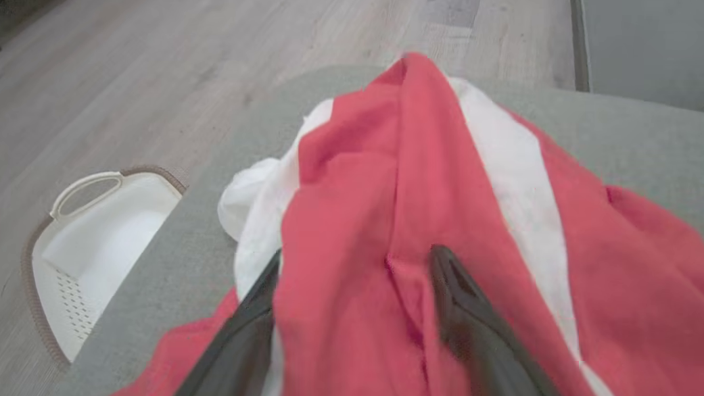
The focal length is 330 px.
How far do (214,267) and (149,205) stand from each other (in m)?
0.452

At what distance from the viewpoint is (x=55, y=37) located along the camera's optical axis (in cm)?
131.3

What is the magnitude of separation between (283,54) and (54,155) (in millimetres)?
696

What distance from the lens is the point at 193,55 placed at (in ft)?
3.794

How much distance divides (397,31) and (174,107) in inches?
28.95

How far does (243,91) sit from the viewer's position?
1009 mm

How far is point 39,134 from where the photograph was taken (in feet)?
3.045

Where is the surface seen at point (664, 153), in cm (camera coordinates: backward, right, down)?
(-22.4, 22.2, -3.3)

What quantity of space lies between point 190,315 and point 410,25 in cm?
119.2

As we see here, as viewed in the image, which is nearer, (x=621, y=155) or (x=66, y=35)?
(x=621, y=155)

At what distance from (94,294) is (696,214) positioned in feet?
2.372

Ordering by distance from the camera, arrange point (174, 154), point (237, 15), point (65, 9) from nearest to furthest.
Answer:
point (174, 154)
point (237, 15)
point (65, 9)

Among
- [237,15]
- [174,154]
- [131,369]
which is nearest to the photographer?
[131,369]

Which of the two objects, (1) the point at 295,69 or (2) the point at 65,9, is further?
(2) the point at 65,9

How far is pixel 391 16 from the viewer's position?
1195 millimetres

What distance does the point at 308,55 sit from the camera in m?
1.091

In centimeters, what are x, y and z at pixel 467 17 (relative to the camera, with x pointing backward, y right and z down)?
(-115.4, 39.3, -61.0)

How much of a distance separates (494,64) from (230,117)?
762mm

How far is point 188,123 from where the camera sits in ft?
3.021

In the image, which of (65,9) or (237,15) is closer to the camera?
(237,15)

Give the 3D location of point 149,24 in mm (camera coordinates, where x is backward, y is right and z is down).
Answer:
(-1327, -777, -665)

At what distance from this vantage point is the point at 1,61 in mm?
1262

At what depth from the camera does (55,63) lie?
120.3cm
